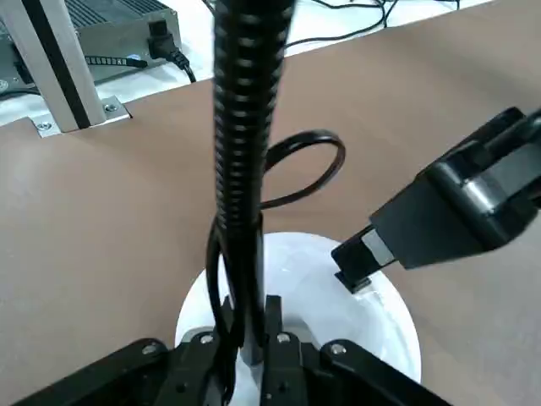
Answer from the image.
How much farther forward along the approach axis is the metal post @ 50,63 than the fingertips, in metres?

0.122 m

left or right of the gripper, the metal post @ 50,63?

Left

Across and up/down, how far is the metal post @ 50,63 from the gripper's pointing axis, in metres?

Left 0.172 m, up 0.152 m

